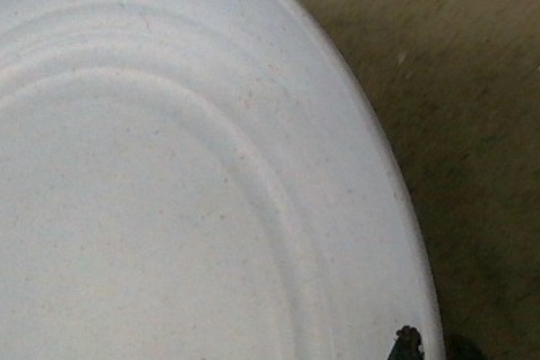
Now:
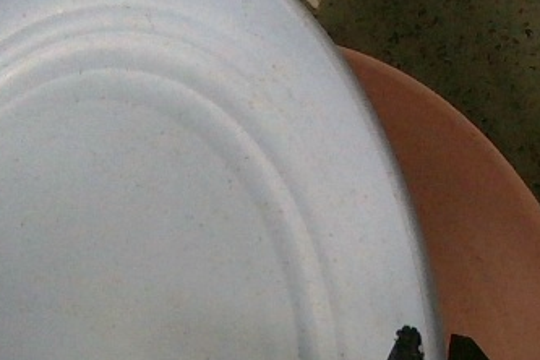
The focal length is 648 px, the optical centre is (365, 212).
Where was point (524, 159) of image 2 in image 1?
hidden
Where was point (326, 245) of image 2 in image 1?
moved
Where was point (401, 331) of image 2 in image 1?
on the gripper
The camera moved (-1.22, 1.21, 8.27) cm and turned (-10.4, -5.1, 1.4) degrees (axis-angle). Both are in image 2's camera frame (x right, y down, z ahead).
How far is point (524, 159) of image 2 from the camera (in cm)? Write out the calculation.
Same point in image 1: hidden, so can't triangulate
Depth ≈ 18.0 cm
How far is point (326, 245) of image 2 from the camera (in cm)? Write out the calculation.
Same point in image 1: it moved, so can't triangulate
Depth ≈ 12.4 cm
